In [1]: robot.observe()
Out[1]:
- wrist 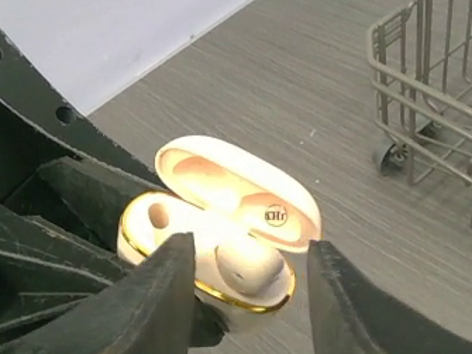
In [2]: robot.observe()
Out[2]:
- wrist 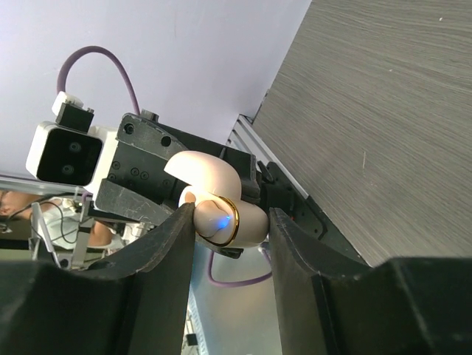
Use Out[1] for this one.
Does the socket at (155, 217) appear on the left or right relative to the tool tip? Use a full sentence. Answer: With respect to the fingers, the socket at (155, 217) is located on the left.
